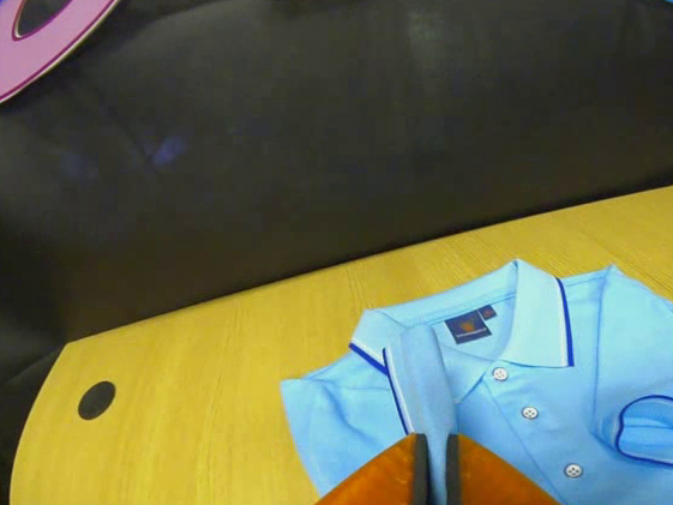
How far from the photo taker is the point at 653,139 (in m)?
0.346

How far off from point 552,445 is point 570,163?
0.353 metres

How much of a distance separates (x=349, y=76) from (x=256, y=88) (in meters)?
0.082

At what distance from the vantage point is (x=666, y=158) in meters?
0.357

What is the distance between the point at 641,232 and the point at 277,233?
0.379 meters

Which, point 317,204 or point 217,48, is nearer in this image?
point 217,48

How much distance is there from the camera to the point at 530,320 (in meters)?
0.235

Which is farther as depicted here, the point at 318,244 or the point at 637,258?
the point at 318,244

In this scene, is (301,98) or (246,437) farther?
(301,98)

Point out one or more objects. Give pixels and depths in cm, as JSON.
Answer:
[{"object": "light blue polo shirt", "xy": [636, 472], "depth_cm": 11.1}, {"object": "wooden table", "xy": [192, 412], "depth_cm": 26.6}]

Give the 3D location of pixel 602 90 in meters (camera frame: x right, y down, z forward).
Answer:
(0.277, -0.220, 0.319)

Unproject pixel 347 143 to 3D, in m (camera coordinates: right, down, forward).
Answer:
(0.006, -0.114, 0.342)

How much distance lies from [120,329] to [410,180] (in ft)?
1.309

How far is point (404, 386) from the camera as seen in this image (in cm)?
15.3

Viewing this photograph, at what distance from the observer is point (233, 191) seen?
356 mm

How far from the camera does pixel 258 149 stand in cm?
33.8

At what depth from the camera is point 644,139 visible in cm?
34.9

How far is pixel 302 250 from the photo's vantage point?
0.398 metres
